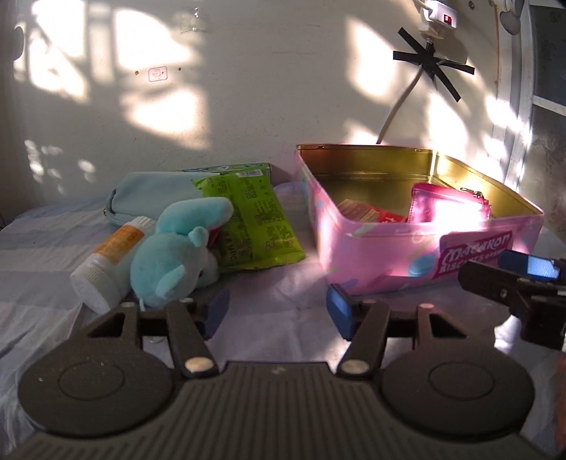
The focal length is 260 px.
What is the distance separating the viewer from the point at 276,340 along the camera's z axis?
0.602ft

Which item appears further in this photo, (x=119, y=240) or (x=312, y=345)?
(x=119, y=240)

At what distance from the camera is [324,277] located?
24.3 centimetres

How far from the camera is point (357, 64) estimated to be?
15.11 inches

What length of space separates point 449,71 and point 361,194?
354 millimetres

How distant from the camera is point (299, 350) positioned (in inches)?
6.87

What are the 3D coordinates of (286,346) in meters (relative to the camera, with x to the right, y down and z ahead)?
(0.007, 0.086, 0.177)

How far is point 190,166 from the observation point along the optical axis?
0.45 meters

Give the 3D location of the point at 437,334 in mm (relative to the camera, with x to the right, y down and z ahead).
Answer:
(56, 37, 74)

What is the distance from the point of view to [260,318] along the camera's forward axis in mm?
202

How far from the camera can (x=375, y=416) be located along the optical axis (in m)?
0.04

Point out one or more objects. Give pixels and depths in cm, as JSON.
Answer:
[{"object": "tube", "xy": [110, 258], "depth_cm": 19.6}, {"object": "red packet", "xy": [368, 214], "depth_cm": 29.8}, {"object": "cloth-covered bench", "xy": [290, 283], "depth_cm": 23.7}, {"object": "plush", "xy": [173, 255], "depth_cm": 18.5}]

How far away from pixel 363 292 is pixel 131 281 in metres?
0.20

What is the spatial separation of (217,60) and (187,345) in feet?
1.39

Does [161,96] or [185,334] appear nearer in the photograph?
[185,334]

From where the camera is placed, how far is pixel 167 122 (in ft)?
1.31

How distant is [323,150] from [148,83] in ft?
1.08

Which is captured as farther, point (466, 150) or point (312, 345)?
point (466, 150)
